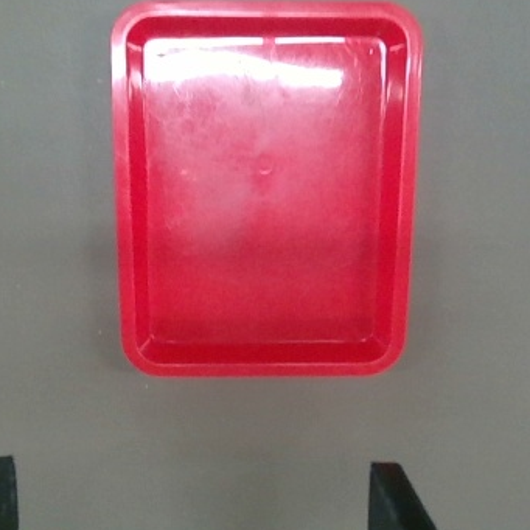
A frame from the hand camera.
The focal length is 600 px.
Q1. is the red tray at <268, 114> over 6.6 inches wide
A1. Yep

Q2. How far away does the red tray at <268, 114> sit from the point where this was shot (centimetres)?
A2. Looks like 54.3 centimetres.

